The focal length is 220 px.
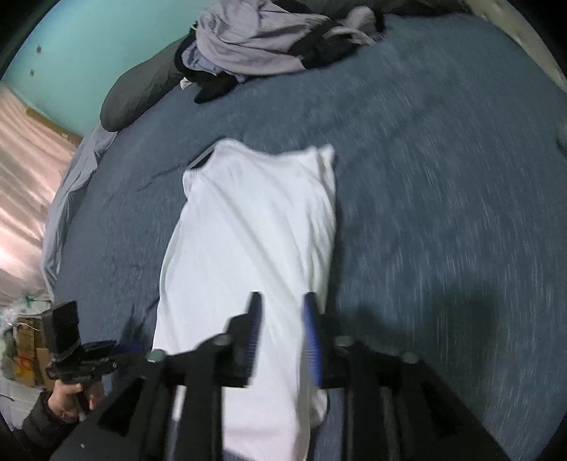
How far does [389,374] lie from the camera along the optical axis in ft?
0.202

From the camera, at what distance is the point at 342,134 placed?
0.247 metres

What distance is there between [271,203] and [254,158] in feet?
0.234

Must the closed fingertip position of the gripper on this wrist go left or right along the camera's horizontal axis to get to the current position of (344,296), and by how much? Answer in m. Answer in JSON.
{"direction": "right", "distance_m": 0.051}

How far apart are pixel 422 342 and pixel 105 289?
0.557 metres

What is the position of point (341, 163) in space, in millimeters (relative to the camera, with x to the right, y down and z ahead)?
(67, -89, 232)

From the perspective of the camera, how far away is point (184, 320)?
21.1 cm

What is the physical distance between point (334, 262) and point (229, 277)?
0.099 m

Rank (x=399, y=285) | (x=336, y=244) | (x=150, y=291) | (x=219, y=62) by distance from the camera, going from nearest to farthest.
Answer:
(x=399, y=285)
(x=336, y=244)
(x=150, y=291)
(x=219, y=62)

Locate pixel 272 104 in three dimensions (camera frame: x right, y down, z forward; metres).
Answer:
(-0.020, -0.248, 0.340)

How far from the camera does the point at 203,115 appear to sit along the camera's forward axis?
0.440 meters

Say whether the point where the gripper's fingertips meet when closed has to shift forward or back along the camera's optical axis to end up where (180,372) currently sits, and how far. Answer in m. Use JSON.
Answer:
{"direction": "back", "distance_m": 0.066}

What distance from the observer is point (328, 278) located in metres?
0.189

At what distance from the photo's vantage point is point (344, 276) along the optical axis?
18.4 cm

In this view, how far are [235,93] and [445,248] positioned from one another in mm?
517

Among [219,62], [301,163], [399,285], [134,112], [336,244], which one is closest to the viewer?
[399,285]

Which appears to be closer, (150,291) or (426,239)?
(426,239)

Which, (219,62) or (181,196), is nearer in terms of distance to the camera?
(181,196)

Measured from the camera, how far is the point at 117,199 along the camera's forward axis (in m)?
0.483

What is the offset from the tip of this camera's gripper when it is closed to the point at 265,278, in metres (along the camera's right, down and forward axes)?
(-0.016, -0.007, 0.050)

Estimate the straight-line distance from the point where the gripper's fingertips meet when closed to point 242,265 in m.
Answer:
0.079

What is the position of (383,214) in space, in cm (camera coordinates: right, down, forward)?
(9.5, -2.6, 19.1)

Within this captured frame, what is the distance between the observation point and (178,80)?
2.171 feet

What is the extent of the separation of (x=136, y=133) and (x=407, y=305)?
101.5cm

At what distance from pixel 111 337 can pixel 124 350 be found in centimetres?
13.8

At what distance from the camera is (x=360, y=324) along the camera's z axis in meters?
0.161

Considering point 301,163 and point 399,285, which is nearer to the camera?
point 399,285
